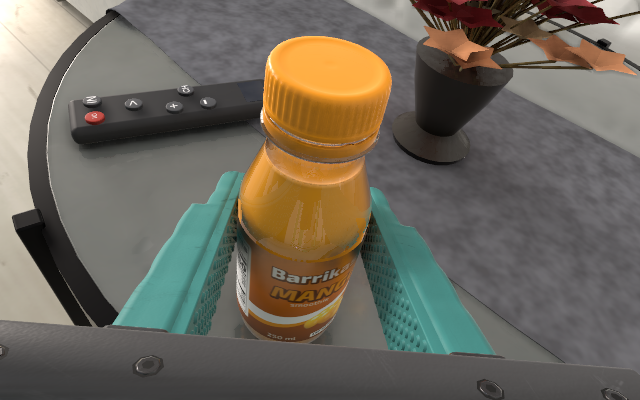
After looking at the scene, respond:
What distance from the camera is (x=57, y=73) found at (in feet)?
1.252

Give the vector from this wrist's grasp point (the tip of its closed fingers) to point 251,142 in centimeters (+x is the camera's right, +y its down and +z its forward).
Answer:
(-5.0, -5.1, 15.0)

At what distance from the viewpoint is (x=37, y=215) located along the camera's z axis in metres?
0.270

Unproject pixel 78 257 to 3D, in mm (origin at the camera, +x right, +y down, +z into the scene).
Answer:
(-152, 36, 260)

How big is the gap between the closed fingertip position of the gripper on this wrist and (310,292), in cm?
5.0

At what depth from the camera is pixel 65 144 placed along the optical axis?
0.324 metres

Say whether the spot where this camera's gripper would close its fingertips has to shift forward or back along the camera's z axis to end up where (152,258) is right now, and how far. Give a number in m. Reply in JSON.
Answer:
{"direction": "forward", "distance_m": 0.059}

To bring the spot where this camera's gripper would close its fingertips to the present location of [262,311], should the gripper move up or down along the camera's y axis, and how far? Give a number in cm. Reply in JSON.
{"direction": "down", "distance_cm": 5.1}

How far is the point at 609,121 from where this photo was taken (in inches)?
18.69

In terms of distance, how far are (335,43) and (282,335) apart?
0.454ft

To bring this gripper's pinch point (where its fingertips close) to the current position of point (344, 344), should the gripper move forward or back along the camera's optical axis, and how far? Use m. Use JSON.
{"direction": "forward", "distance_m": 0.040}

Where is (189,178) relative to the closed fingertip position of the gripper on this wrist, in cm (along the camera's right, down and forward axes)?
(-9.1, -1.8, 11.1)

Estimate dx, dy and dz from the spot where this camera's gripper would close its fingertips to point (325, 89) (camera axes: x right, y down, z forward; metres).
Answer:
(0.011, -0.033, -0.089)

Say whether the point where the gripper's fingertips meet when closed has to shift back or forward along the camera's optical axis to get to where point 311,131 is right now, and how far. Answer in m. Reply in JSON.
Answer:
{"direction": "back", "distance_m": 0.084}

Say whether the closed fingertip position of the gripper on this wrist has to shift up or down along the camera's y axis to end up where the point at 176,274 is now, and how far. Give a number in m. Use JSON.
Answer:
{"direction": "down", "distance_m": 0.019}

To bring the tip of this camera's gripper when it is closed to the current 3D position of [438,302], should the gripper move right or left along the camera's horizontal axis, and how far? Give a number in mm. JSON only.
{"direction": "right", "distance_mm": 43}

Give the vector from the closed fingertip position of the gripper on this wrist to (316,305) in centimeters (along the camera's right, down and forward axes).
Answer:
(0.8, 4.7, -2.1)

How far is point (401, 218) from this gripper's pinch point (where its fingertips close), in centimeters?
13.6

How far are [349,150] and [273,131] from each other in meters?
0.025
